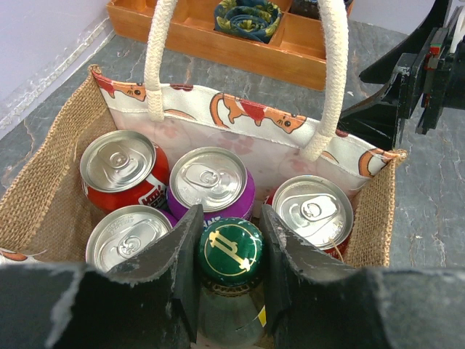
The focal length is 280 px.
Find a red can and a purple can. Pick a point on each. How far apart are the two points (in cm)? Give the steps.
Red can: at (125, 171), depth ≈ 20.0 cm
Purple can: at (211, 177), depth ≈ 19.7 cm
Gap in the image plane ≈ 6.1 cm
Depth gap = 20.0 − 19.7 = 0.3 cm
Straight-line distance = √(gap in the image plane² + depth gap²) = √(6.1² + 0.3²) = 6.1 cm
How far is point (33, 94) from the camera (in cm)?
37.3
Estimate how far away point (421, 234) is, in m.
0.298
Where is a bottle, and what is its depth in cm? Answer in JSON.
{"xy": [231, 309], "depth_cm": 10.3}
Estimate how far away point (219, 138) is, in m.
0.216
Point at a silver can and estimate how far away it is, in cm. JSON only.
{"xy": [129, 228], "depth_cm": 17.7}
